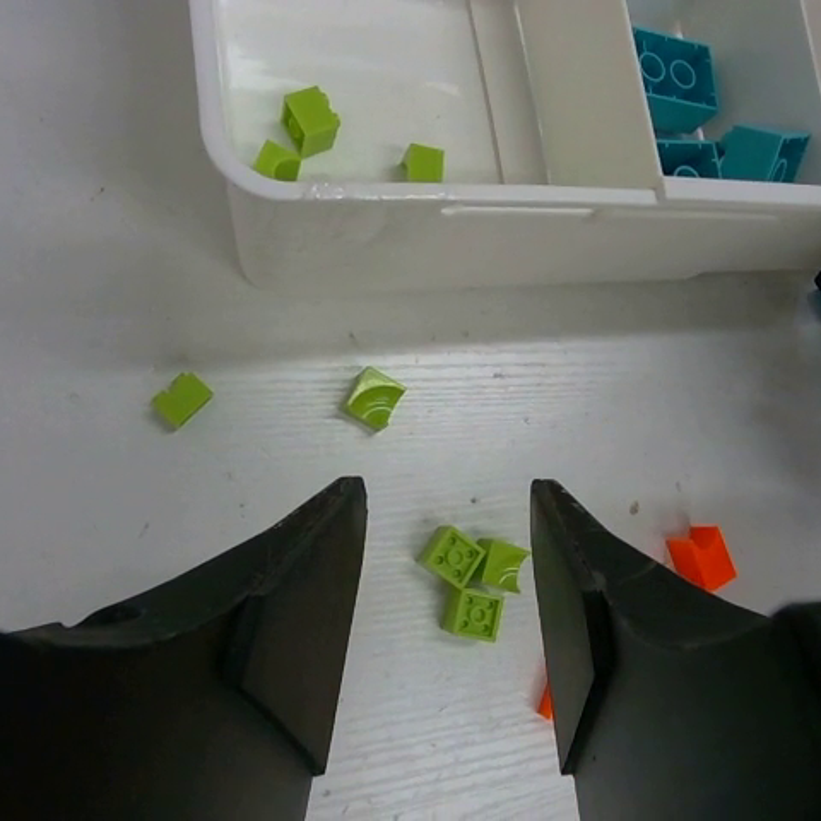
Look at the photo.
Which way across the photo must the lime green brick at (500, 572) be dragged so that it reaches the lime green lego at (310, 120)? Pick right or left.
a) left
b) right

a

To get the lime green brick at (500, 572) onto the lime green lego at (310, 120), is the required image direction down or up?
a) up
b) down

a

